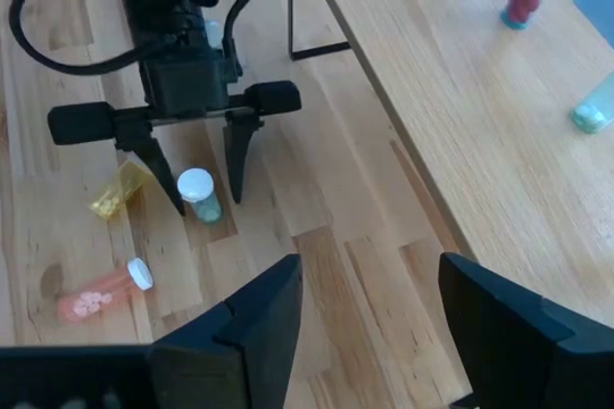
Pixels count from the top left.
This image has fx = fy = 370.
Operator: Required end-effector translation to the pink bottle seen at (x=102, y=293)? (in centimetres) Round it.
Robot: 21 cm to the left, then 12 cm down, then 16 cm forward
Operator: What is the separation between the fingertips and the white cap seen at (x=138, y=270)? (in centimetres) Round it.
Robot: 25 cm
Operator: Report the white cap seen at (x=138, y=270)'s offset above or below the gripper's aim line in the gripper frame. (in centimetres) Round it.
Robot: 10 cm down
